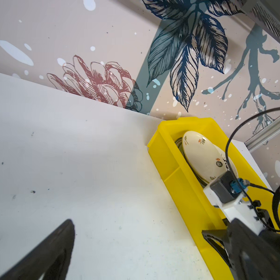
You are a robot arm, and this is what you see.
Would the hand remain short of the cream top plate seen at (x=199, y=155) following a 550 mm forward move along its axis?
no
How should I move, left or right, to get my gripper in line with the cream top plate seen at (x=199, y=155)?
right
